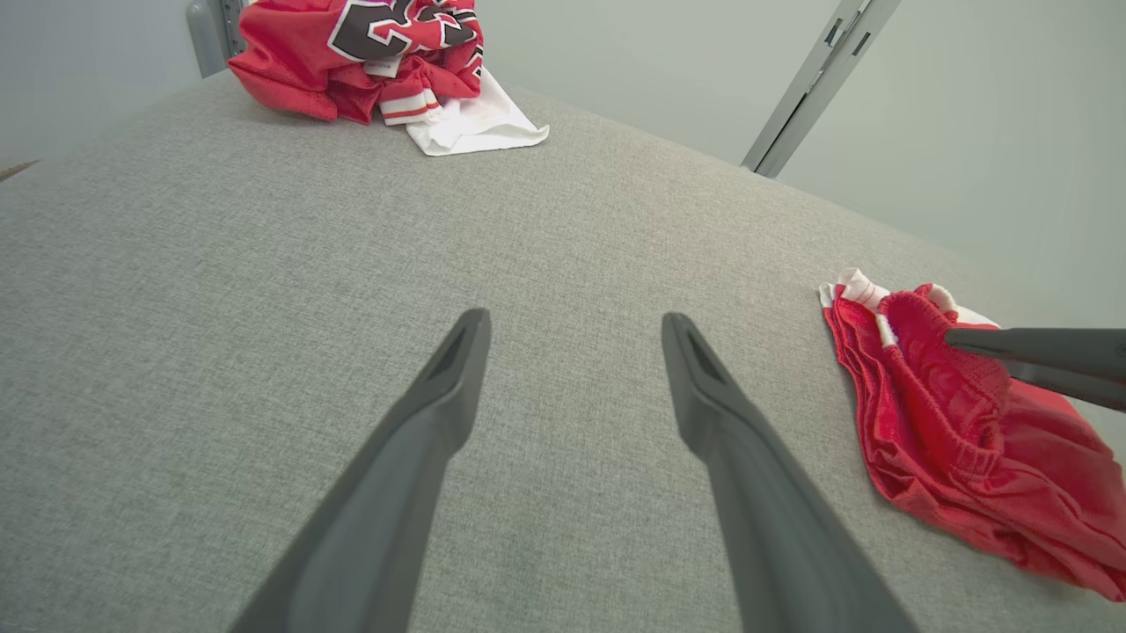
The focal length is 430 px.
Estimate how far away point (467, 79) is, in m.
0.333
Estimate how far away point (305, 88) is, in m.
0.271
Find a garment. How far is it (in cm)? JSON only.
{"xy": [314, 38], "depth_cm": 24.8}
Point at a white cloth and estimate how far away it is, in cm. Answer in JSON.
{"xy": [482, 124], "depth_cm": 32.8}
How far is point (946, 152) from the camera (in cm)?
71.1
